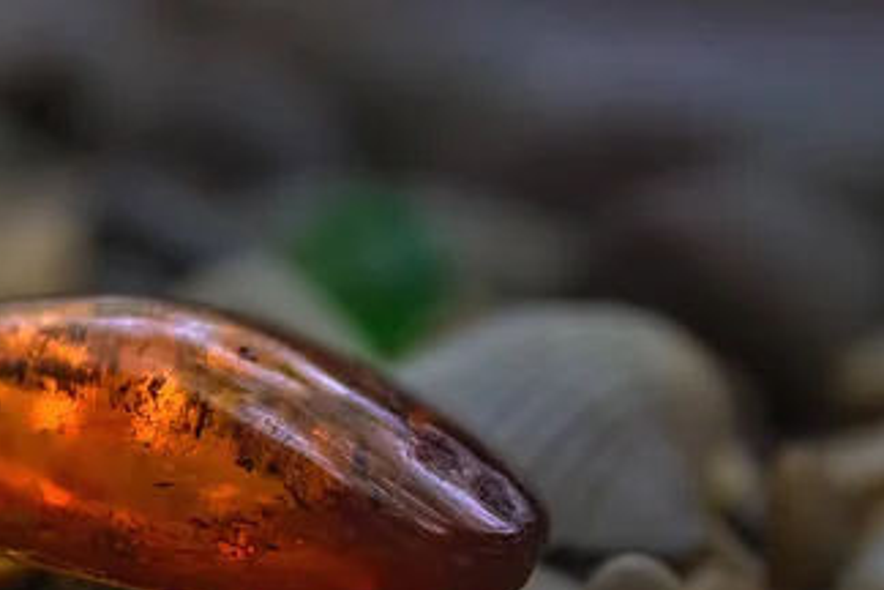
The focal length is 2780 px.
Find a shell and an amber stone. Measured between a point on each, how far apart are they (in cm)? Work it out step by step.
Shell: pixel (590, 419), depth ~ 16.1 cm
Amber stone: pixel (173, 457), depth ~ 13.1 cm
Offset in the image plane ~ 2.3 cm
Depth offset = 16.1 - 13.1 = 3.0 cm
Total distance = sqrt(offset in the image plane**2 + depth offset**2) = sqrt(2.3**2 + 3.0**2) = 3.8 cm
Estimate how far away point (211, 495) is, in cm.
13.0
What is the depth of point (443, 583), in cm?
13.0
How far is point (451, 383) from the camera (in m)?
0.163
